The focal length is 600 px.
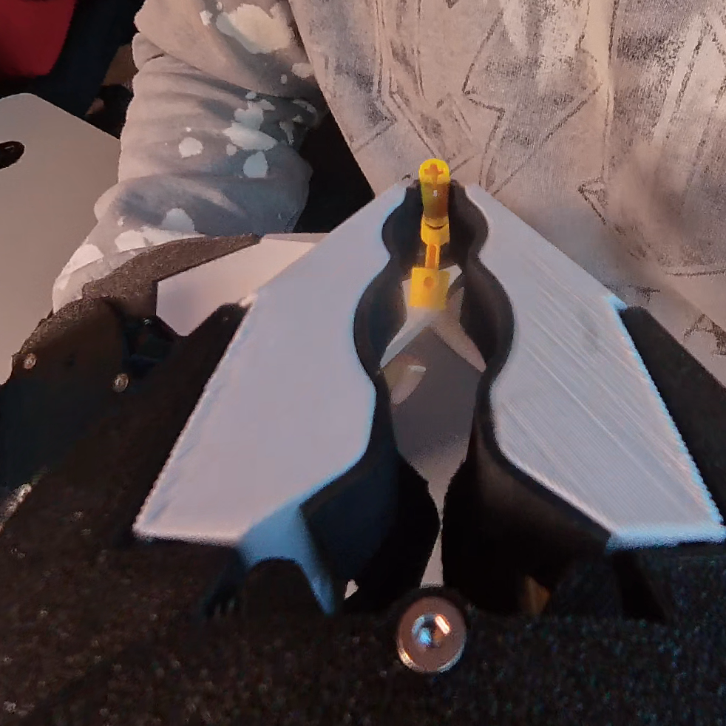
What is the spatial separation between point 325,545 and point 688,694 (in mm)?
39

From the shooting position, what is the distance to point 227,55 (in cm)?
34.4

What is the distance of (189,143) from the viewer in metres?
0.340

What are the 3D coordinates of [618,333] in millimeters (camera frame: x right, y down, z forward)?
(40, -5, 88)

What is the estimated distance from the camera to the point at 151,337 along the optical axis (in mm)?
208

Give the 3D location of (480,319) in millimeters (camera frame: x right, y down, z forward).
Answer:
(22, -9, 108)

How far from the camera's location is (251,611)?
0.065m

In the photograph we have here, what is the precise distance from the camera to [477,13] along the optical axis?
7.48 inches

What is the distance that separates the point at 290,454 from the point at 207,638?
2.3cm

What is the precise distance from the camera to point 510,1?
0.179 m

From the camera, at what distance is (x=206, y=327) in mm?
97

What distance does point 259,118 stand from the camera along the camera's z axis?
14.42 inches

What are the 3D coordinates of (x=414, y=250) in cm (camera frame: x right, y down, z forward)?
(1.2, -2.6, 13.0)

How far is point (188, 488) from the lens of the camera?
75 mm
